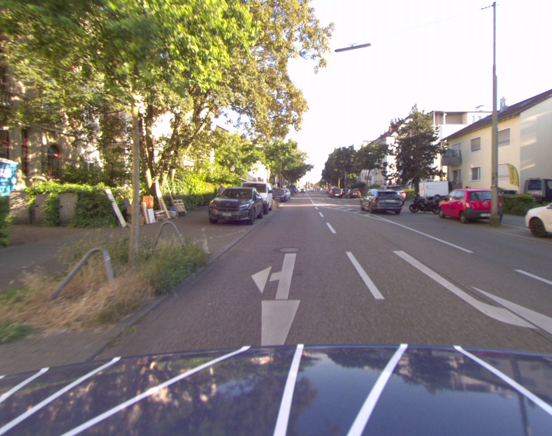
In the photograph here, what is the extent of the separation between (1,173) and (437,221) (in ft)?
60.9

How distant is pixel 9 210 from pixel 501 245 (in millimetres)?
12891

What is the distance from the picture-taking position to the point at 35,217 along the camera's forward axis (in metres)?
11.8

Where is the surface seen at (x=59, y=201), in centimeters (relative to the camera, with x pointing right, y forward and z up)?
(-769, 1166, 63)

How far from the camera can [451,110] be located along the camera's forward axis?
40175 millimetres

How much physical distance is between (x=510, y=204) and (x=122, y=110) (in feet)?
60.4

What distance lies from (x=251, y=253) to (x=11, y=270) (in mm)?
4781

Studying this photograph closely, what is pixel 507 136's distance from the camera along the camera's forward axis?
25.7m

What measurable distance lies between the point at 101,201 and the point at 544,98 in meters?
32.6

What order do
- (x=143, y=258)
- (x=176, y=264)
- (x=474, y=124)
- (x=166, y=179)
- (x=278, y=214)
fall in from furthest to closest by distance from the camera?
1. (x=474, y=124)
2. (x=278, y=214)
3. (x=166, y=179)
4. (x=143, y=258)
5. (x=176, y=264)

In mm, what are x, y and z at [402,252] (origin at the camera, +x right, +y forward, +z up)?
(3104, 7317, -842)

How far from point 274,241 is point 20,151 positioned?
13.6 metres

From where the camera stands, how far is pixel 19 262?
7114 millimetres

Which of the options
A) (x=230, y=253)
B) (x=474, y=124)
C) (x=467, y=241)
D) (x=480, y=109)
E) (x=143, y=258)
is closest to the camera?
(x=143, y=258)

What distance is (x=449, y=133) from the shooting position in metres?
40.5

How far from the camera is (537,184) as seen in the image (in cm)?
2275

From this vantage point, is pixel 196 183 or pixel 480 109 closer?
pixel 196 183

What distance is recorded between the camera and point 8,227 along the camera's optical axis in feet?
26.5

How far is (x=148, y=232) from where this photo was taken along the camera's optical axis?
1146cm

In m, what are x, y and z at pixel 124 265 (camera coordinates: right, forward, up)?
(-2.57, 5.59, -0.79)

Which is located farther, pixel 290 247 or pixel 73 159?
pixel 73 159

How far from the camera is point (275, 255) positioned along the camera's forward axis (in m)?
7.74

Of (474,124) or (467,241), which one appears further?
(474,124)
